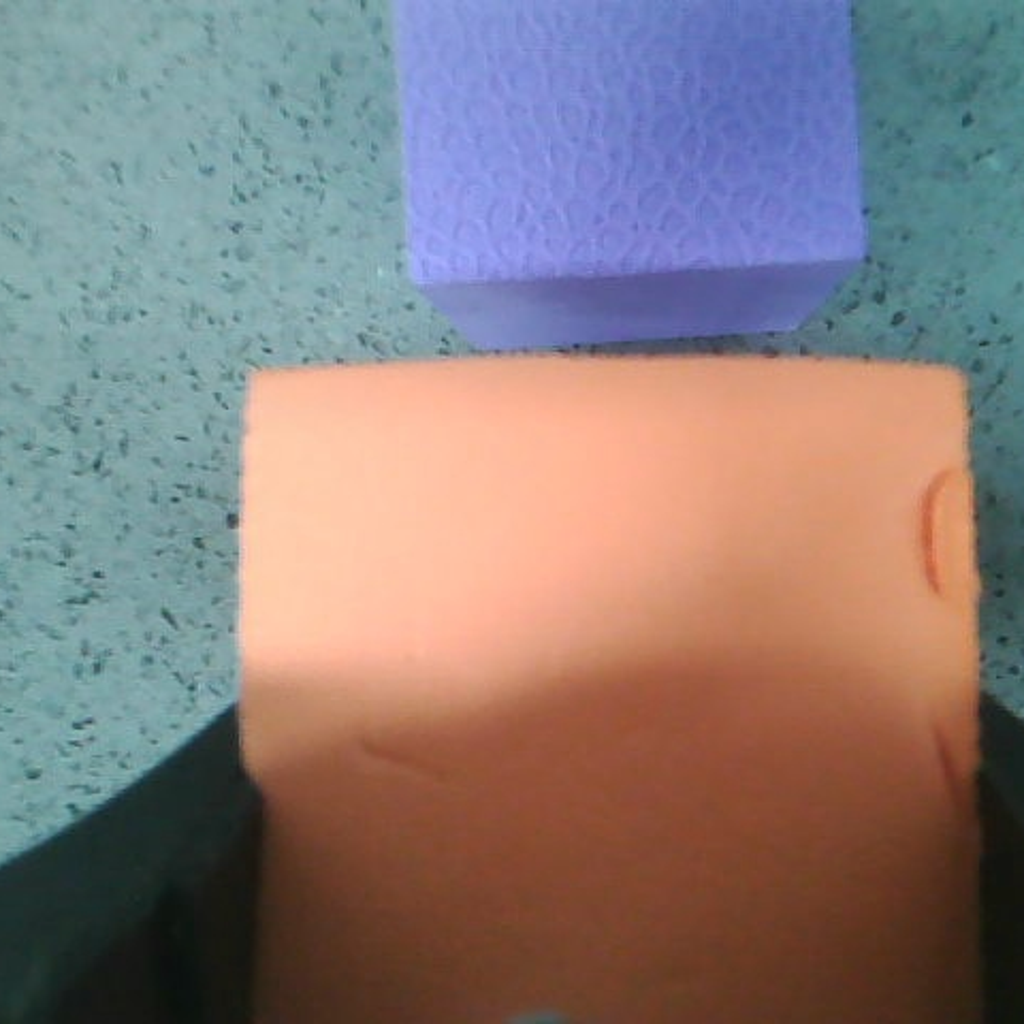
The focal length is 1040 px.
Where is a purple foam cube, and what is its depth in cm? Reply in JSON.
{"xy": [634, 169], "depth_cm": 13.9}
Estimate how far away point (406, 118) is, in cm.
14.1
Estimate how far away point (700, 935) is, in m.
0.08
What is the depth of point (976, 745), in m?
0.09
